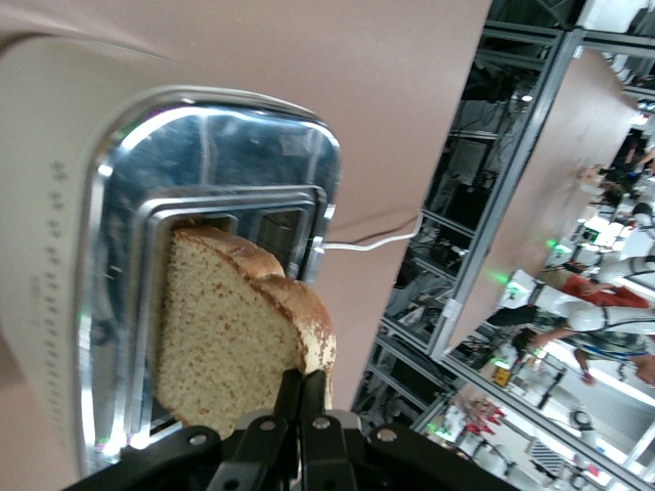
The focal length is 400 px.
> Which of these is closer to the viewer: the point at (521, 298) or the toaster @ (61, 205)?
toaster @ (61, 205)
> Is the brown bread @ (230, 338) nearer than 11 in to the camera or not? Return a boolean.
True
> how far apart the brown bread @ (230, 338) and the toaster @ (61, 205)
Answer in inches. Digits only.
3.5
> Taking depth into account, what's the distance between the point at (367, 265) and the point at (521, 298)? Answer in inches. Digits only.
57.1
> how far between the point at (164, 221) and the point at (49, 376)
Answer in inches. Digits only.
4.6
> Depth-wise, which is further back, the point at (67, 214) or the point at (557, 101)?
point at (557, 101)
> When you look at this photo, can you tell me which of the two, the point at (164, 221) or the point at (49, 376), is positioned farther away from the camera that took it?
point at (49, 376)
